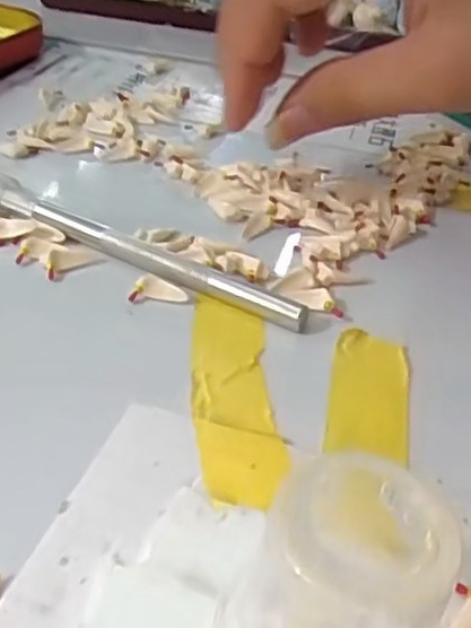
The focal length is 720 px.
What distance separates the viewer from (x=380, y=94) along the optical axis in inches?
8.11

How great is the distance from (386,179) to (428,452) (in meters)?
0.146

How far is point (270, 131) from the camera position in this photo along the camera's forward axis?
8.98 inches

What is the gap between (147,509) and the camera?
149 mm

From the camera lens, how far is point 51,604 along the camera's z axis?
0.130 m

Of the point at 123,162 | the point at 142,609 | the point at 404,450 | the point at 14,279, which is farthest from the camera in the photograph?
the point at 123,162

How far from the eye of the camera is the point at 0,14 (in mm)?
381

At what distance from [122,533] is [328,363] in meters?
0.077

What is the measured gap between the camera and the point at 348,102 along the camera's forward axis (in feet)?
0.697

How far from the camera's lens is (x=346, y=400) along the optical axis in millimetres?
183

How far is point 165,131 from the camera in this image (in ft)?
1.010

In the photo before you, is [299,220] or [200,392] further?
[299,220]

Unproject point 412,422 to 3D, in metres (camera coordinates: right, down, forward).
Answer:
(0.044, 0.027, 0.180)

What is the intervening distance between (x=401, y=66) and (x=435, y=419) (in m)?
0.095

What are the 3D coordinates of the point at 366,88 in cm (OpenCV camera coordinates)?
(3.7, -6.4, 20.7)

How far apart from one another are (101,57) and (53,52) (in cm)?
2.7

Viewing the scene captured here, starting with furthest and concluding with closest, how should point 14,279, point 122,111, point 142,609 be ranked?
point 122,111 > point 14,279 > point 142,609

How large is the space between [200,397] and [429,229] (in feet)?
0.395

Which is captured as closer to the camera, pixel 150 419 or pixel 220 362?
pixel 150 419

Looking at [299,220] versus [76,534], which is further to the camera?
[299,220]

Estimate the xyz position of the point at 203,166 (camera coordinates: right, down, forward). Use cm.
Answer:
(-1.2, -5.7, 27.9)

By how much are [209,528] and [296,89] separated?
13.5 cm

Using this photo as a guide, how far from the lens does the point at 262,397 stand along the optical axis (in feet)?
0.596
